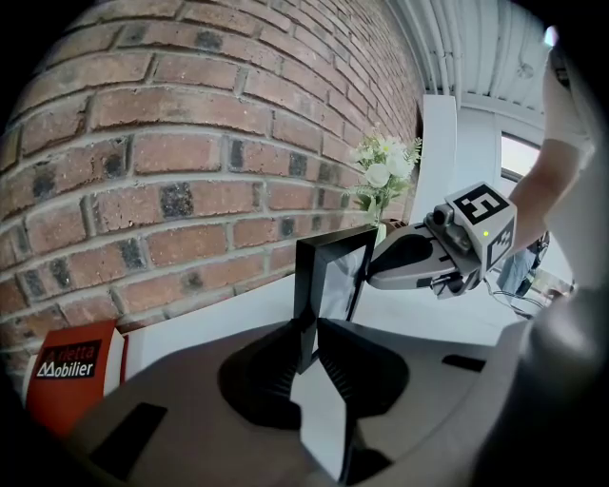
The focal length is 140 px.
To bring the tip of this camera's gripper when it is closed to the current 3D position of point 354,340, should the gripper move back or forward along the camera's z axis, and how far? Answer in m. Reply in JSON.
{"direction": "back", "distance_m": 0.042}

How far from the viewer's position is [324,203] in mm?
328

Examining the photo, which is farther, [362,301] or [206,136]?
[362,301]

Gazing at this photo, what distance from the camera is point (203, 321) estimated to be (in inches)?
6.80

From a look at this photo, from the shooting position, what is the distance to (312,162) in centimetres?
26.4

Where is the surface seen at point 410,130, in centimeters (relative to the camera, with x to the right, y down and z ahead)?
(71.4, -79.4, 70.1)

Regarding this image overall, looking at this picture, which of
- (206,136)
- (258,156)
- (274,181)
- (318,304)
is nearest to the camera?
(318,304)

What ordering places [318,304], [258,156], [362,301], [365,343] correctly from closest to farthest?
1. [365,343]
2. [318,304]
3. [258,156]
4. [362,301]

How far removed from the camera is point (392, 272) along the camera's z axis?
0.497ft

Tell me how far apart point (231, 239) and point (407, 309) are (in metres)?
0.347

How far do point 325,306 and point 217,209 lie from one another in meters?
0.183

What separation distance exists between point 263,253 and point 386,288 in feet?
0.673

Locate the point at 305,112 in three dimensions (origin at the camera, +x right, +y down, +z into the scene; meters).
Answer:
(-0.002, -0.247, 0.210)

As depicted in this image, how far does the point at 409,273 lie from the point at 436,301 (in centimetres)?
24.8

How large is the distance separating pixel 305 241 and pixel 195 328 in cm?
21.1

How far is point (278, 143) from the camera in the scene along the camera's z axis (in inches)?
7.96

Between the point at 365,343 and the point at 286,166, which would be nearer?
the point at 365,343

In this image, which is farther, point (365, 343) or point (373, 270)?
point (373, 270)

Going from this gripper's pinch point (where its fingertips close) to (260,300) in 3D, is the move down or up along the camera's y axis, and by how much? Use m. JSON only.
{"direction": "down", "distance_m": 0.043}

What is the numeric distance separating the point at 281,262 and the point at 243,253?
0.087 m

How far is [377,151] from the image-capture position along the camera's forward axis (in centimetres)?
21.2

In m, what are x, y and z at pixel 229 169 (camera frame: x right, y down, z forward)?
(-0.105, -0.104, 0.170)

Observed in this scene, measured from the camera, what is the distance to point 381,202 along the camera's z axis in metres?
0.297

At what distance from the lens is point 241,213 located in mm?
204

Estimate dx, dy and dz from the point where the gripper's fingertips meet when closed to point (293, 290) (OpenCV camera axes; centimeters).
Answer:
(-3.4, 3.5, 16.5)

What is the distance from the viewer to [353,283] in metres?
0.141

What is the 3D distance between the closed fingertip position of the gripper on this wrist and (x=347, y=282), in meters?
0.042
